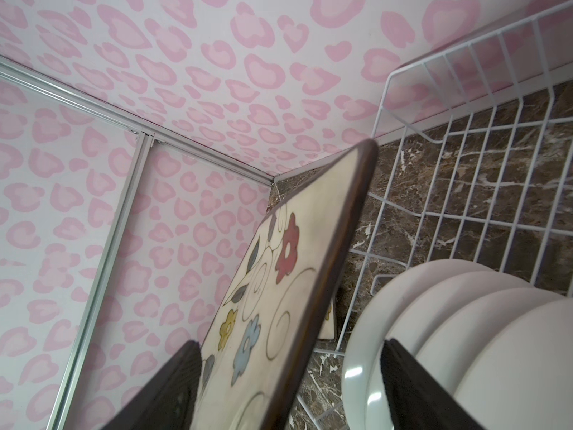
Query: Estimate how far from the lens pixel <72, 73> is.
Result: ~532 mm
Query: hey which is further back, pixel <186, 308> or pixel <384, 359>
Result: pixel <186, 308>
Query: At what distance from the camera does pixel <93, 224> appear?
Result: ~618 mm
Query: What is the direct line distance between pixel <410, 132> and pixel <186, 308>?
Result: ~729 mm
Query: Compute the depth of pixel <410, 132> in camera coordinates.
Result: ~426 mm
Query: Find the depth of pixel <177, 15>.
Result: ~351 mm
